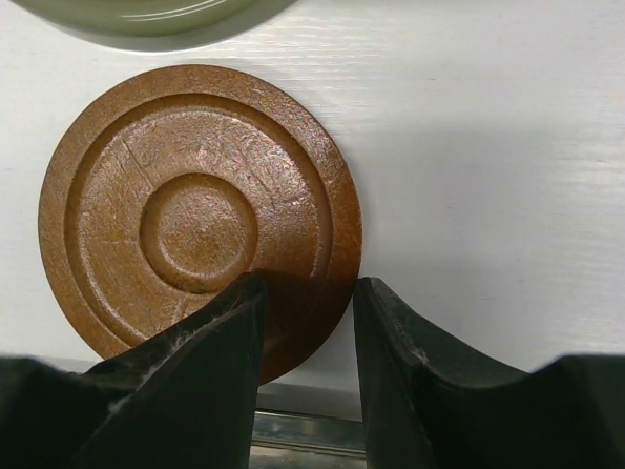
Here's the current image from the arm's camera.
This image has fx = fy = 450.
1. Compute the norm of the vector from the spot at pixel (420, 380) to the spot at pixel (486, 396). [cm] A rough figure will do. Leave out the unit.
3
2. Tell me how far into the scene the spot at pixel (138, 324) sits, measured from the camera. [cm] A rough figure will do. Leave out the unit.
15
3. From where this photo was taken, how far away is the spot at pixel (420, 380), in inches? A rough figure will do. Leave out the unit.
3
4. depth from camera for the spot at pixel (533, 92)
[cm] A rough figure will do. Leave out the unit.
14
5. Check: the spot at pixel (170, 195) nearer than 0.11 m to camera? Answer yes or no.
No
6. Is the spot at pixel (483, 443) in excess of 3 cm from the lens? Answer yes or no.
Yes
